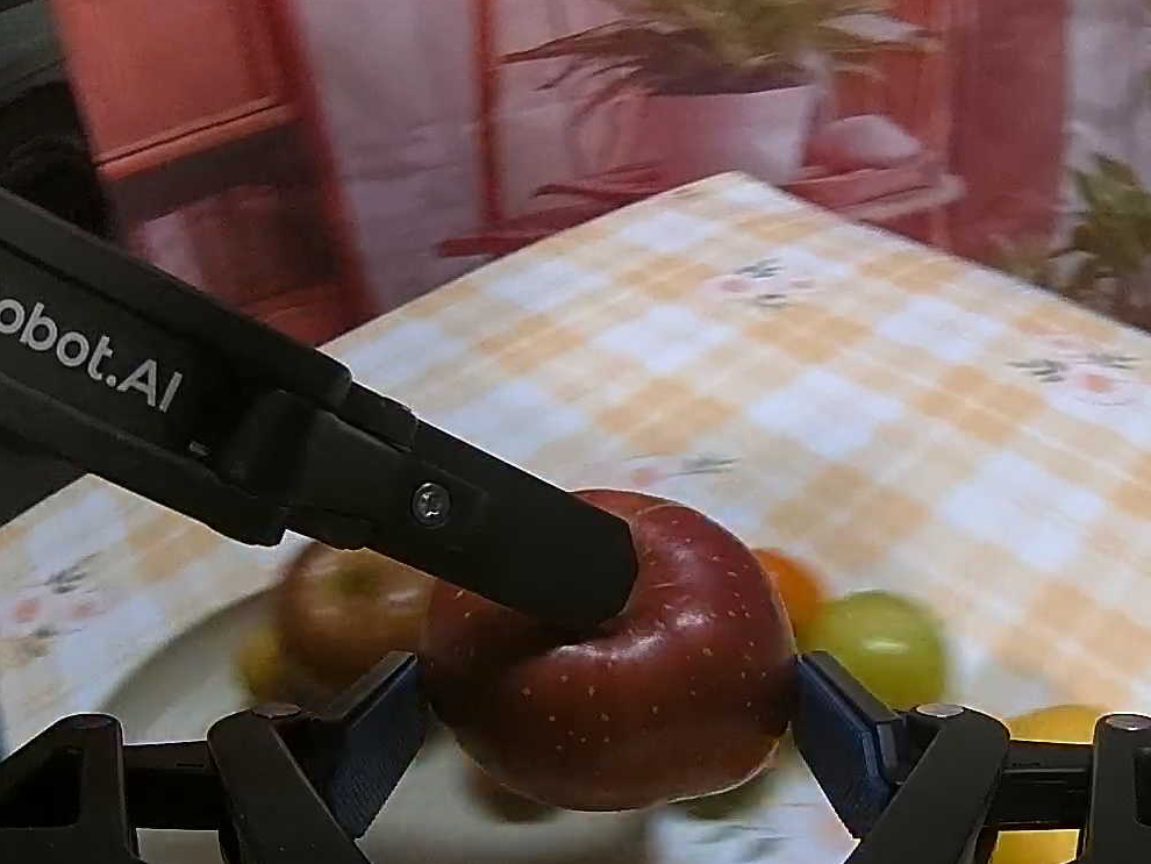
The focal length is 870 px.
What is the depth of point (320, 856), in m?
0.07
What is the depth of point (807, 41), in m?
0.63
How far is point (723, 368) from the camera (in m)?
0.43
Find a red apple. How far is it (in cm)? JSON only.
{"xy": [671, 704], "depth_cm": 12.1}
